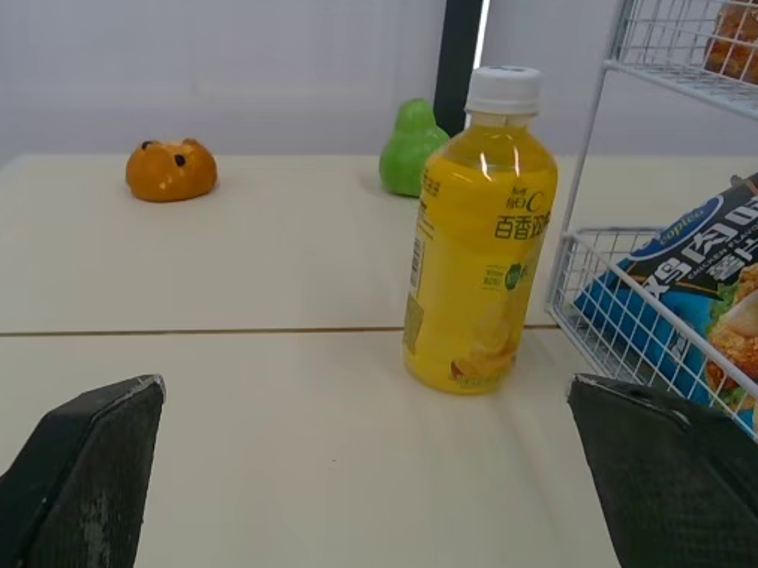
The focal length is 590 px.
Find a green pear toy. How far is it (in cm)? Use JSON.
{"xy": [417, 138], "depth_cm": 54.8}
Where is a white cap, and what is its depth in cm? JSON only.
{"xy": [501, 90], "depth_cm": 24.5}
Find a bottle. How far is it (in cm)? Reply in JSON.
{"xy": [487, 195], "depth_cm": 25.3}
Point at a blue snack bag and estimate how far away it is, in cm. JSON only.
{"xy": [727, 248], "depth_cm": 27.3}
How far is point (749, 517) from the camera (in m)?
0.061
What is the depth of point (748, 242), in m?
0.265
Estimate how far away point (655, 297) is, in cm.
29.1
